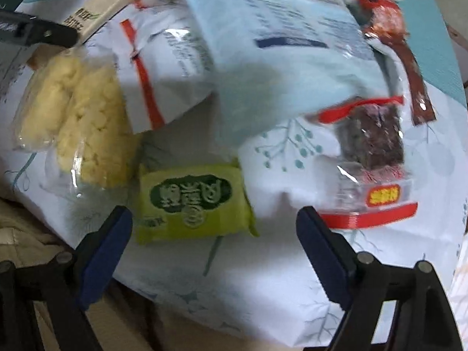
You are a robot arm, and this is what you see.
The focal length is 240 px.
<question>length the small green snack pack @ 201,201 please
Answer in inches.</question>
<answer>2.4 inches.</answer>
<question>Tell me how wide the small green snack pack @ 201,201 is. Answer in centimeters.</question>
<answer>4.1 centimeters.</answer>
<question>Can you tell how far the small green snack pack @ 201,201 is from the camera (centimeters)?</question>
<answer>12.9 centimeters.</answer>
